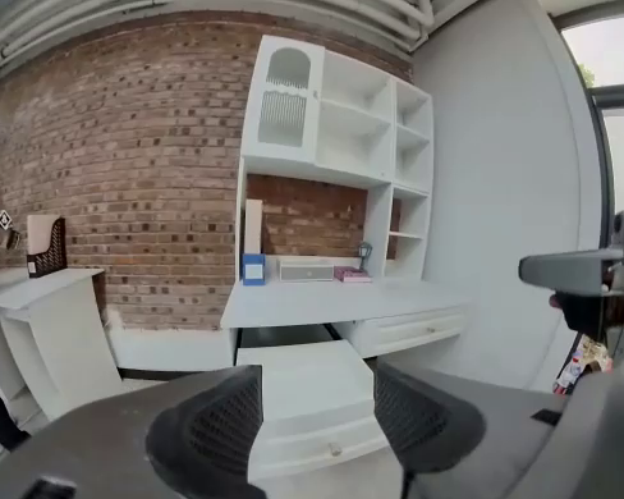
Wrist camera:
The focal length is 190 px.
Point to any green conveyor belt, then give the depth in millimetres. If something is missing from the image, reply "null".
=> null
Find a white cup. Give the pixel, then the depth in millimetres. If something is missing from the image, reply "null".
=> null
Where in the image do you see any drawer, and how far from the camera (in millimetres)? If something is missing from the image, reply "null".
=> column 307, row 390, 371 millimetres
